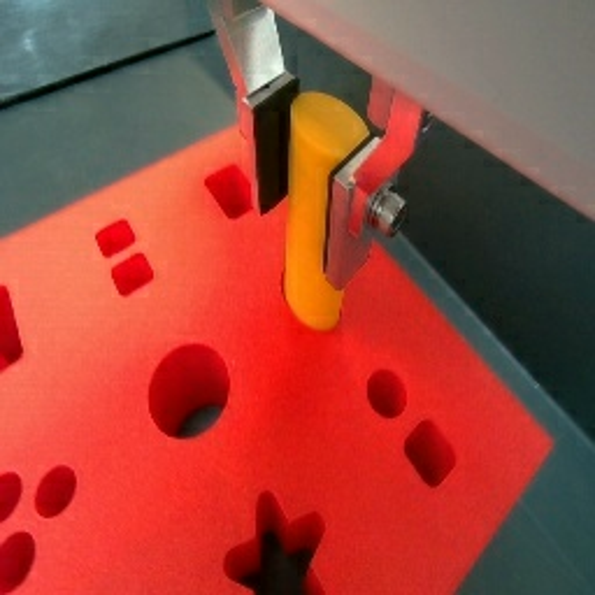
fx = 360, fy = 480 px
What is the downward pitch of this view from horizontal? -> 52°
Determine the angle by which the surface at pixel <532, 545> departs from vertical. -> 90°
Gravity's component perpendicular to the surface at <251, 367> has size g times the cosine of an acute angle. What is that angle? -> 1°
